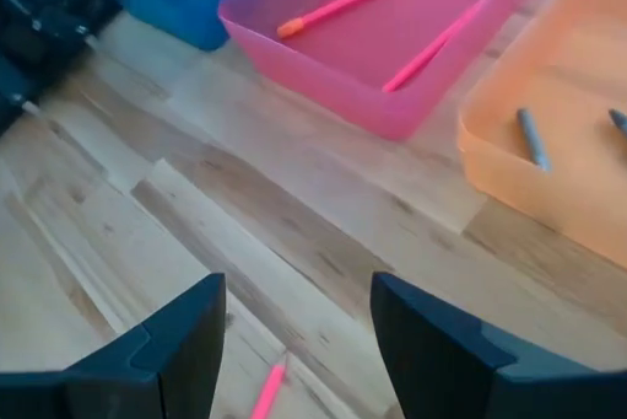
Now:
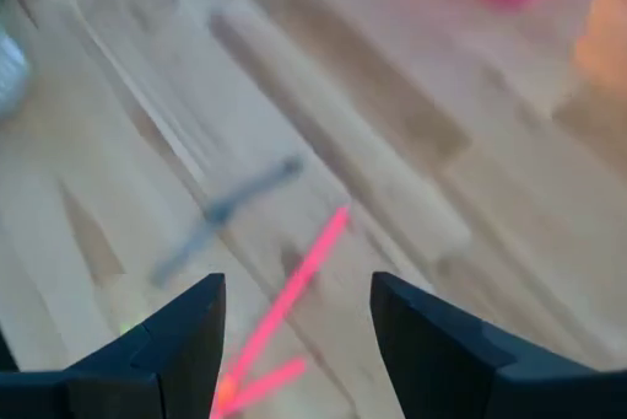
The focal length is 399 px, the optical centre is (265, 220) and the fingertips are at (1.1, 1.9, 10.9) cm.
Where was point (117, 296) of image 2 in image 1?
out of view
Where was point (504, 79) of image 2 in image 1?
[411, 205]
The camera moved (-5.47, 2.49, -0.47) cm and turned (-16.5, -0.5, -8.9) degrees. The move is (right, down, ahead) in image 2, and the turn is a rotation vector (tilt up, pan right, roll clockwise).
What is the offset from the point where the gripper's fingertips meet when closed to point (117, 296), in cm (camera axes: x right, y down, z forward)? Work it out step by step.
Match in image 1: out of view, so can't triangulate
Depth by eye ≈ 33.1 cm
Right of the camera = (x − centre x) × depth / focal length = (117 − 265) × 33.1 / 399 = -12.3 cm
Down from the camera = (y − centre y) × depth / focal length = (296 − 220) × 33.1 / 399 = 6.3 cm
From the fingertips = (right, down, depth) − fingertips = (-12.3, 6.3, 33.1) − (1.1, 1.9, 10.9) = (-13.4, 4.4, 22.2) cm
Would closing now pinch that exact spot? no
